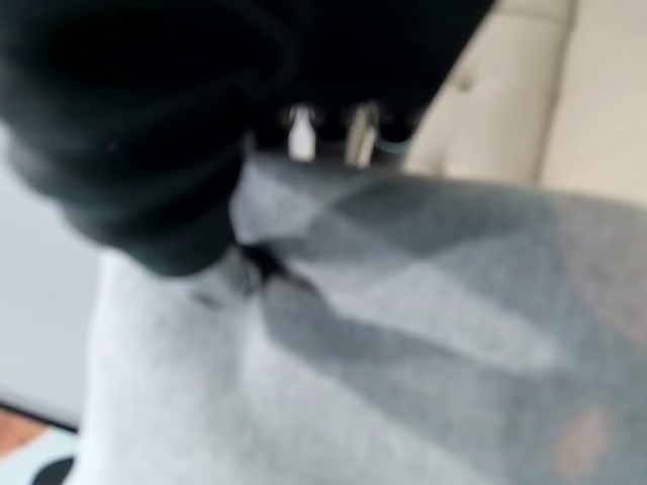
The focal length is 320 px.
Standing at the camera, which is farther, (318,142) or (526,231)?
(318,142)

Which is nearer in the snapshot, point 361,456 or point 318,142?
point 361,456

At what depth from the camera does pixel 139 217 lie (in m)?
0.06

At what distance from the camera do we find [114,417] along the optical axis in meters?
0.10

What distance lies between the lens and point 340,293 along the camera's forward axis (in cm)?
8.9

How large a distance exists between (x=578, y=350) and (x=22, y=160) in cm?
11.8

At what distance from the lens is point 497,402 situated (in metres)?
0.08

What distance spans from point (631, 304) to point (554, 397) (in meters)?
0.03

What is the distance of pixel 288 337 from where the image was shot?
89 millimetres

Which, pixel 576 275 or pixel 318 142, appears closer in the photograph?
pixel 576 275

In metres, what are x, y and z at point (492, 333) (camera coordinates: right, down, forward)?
(0.046, 0.019, 0.079)

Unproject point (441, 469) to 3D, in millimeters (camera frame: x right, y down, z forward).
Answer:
(32, 51, 78)

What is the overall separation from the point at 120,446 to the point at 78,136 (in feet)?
0.29

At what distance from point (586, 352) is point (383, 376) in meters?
0.05

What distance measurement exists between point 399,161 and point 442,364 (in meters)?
0.07

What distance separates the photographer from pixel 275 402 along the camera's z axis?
0.284ft

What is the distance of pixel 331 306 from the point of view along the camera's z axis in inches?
3.51

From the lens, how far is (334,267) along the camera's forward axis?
90mm

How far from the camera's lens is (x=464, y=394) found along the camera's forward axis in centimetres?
7.8

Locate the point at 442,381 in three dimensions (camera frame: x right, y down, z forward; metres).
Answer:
(0.034, 0.031, 0.080)

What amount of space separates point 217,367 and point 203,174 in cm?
5.6
